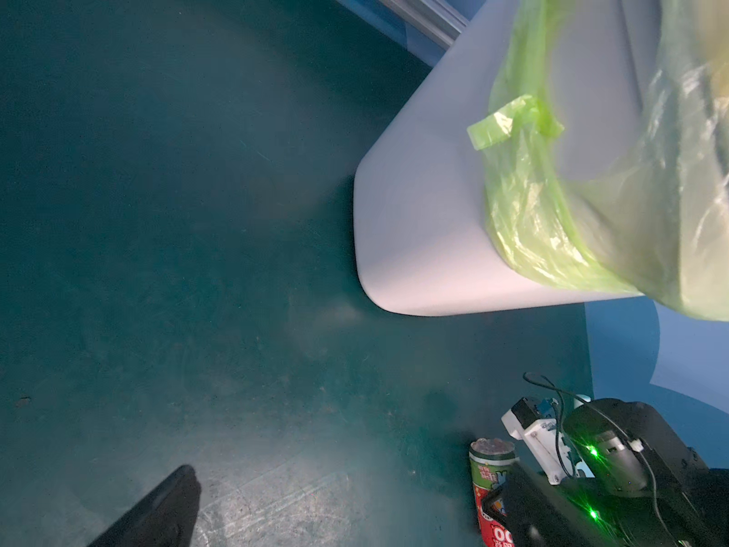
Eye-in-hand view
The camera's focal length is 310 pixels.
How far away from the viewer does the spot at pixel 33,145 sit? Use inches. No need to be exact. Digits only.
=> 9
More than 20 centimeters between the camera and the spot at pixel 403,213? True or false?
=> true
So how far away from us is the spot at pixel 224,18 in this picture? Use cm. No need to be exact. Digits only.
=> 35
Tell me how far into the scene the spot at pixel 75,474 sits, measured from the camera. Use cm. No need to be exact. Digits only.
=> 21
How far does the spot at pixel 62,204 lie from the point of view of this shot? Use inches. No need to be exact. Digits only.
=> 10
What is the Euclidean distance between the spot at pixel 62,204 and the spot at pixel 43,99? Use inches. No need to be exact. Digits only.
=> 3
